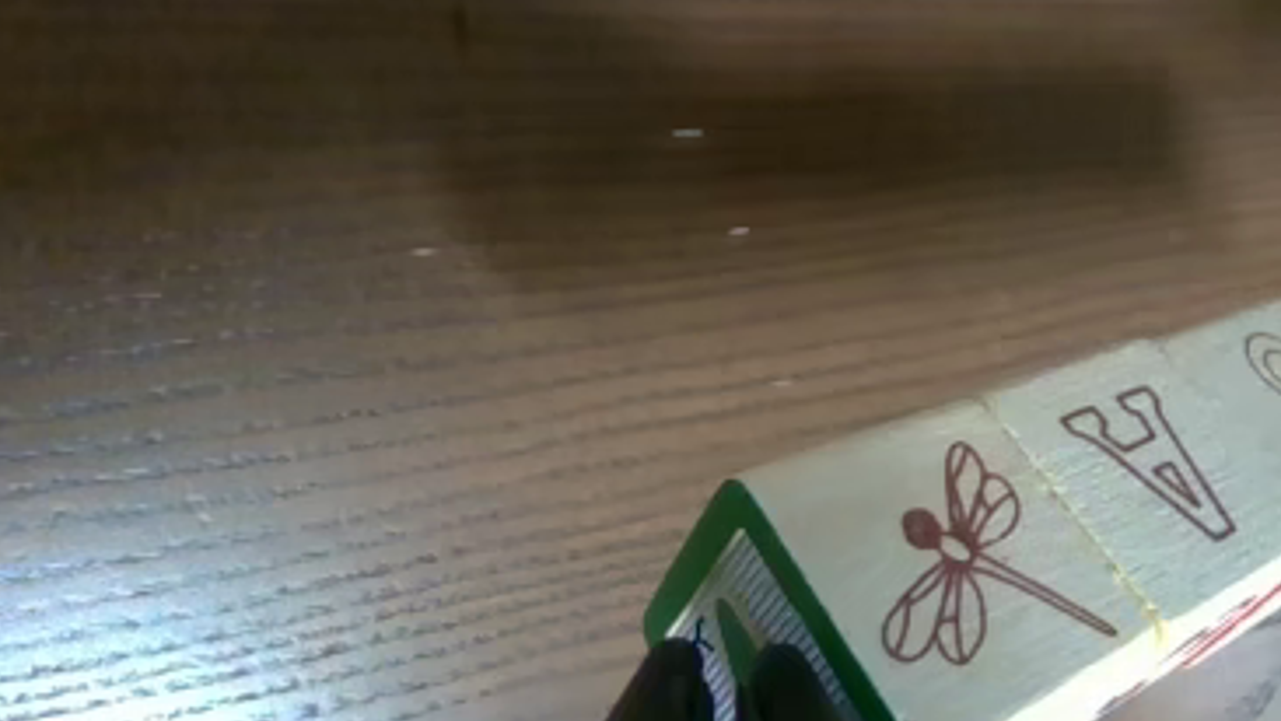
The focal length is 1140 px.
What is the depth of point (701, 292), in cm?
17.8
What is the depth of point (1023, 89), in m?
0.210
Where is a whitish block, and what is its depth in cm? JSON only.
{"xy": [897, 554], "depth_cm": 9.7}
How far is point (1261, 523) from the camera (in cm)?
11.3
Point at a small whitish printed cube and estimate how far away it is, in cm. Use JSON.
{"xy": [1216, 544], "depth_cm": 10.9}
